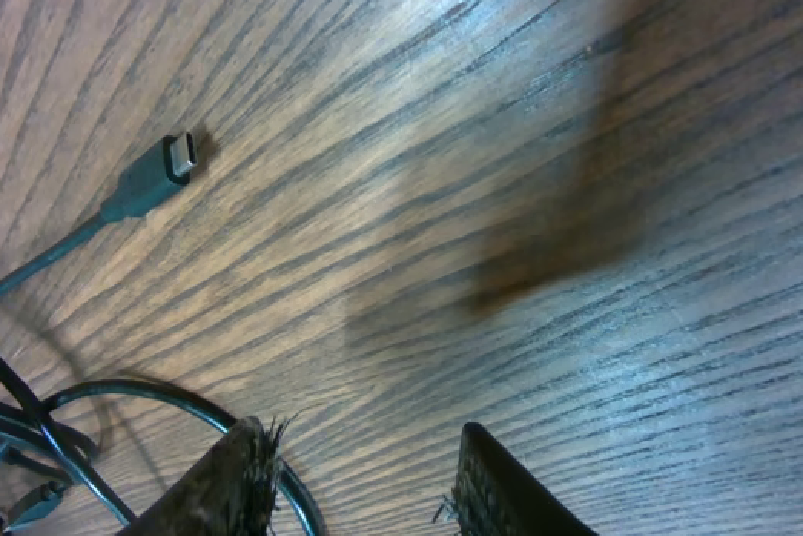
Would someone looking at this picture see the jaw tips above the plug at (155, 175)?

no

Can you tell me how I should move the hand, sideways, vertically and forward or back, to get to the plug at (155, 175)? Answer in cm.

5.0cm to the left, 4.2cm up, 4.0cm forward

